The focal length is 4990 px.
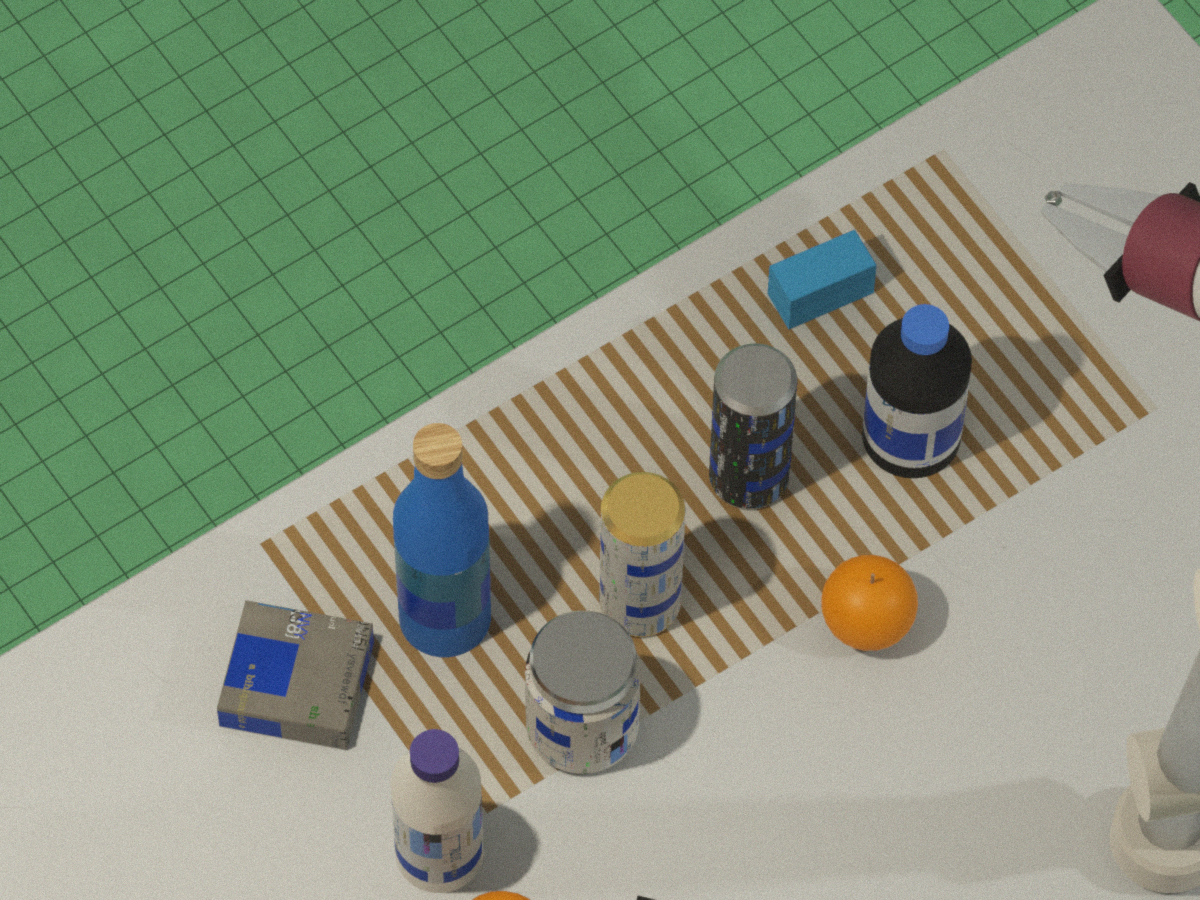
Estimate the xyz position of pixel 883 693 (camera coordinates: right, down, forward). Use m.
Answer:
(0.183, 0.157, 3.221)

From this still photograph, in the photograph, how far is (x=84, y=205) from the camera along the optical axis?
415.2 cm

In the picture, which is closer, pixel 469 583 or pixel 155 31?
pixel 469 583

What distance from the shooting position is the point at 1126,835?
313.5 centimetres

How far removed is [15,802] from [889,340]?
632 mm

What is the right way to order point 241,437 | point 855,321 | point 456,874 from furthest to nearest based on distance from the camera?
1. point 241,437
2. point 855,321
3. point 456,874

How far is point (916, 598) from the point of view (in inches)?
126.46

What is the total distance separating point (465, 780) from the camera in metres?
3.056

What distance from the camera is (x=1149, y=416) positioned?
3.321 metres

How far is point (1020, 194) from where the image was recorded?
340.4 cm

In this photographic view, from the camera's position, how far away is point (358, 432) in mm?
4049

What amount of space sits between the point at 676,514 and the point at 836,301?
0.924 ft

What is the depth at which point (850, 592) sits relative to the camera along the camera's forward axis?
3.194m

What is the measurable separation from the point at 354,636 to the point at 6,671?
227mm

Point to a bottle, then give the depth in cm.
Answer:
(442, 550), 310.5 cm

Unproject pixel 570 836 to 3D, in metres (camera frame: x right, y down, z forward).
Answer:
(-0.019, 0.245, 3.170)

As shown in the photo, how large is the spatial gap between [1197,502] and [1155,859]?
0.915ft

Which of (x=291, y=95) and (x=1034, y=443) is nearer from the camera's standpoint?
(x=1034, y=443)
